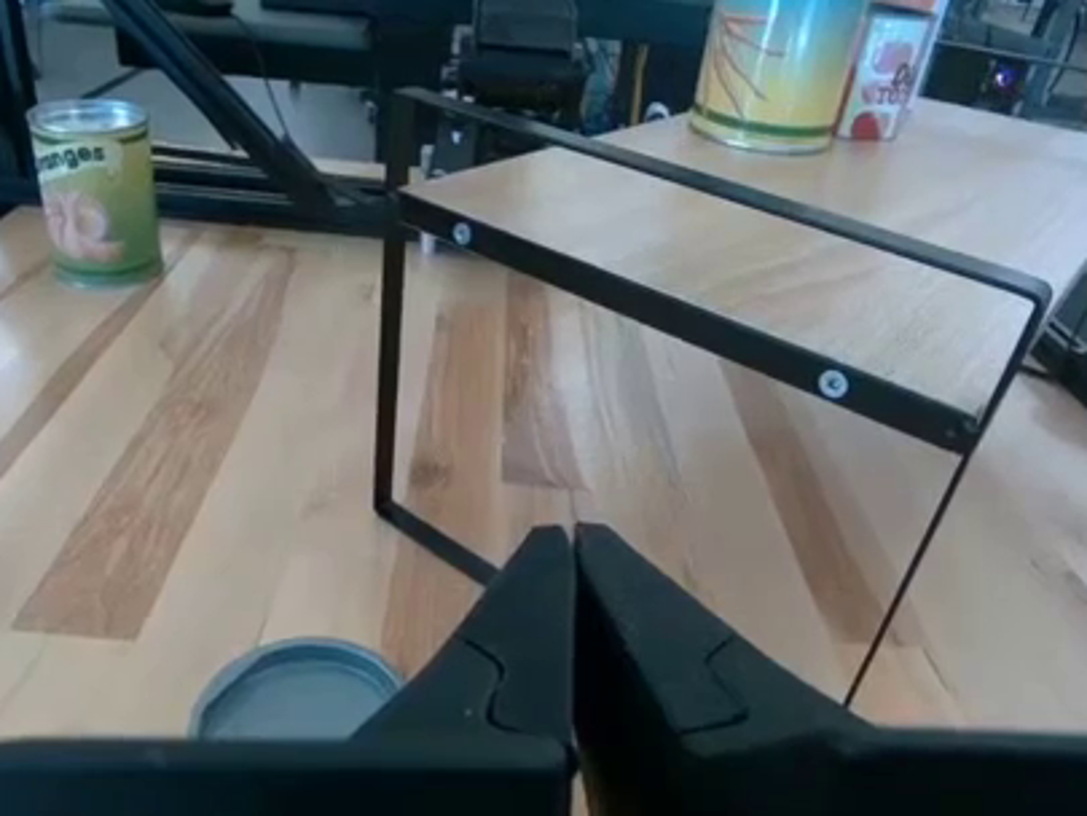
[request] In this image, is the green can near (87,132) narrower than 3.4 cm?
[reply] No
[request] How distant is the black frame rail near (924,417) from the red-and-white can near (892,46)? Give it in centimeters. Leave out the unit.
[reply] 27.9
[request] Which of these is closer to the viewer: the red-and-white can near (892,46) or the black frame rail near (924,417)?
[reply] black frame rail
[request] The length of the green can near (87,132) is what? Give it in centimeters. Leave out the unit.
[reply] 11.0
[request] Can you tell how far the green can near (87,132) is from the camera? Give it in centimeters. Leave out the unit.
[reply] 49.8
